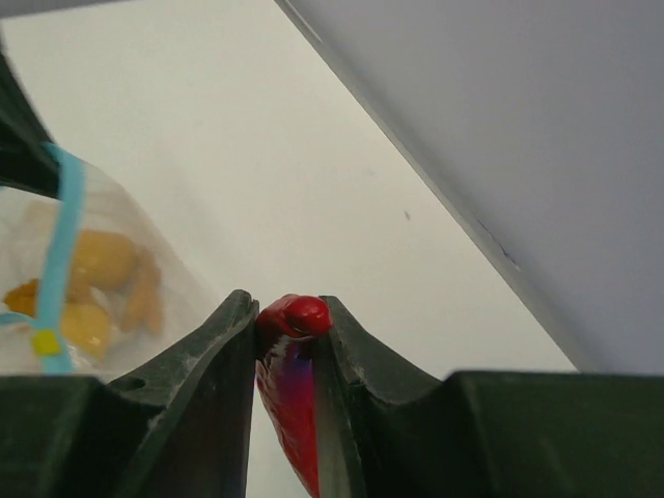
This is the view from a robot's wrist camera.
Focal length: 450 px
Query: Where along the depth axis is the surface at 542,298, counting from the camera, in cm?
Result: approx. 66.5 cm
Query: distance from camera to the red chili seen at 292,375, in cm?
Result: approx. 13.0 cm
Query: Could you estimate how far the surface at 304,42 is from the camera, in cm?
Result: approx. 76.1 cm
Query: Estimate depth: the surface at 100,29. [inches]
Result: approx. 24.6 in
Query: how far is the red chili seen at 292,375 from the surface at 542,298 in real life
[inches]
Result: approx. 24.4 in
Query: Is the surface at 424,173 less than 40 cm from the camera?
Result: nope
